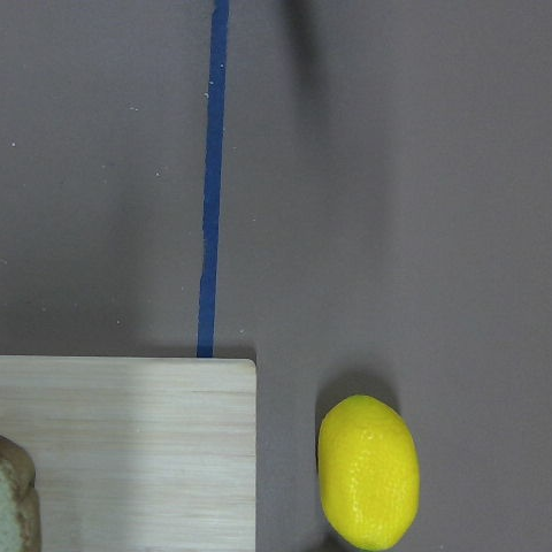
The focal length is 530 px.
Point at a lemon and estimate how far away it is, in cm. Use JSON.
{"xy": [367, 472], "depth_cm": 28.3}
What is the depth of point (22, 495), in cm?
31.3
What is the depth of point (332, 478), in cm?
29.0
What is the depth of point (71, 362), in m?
0.323
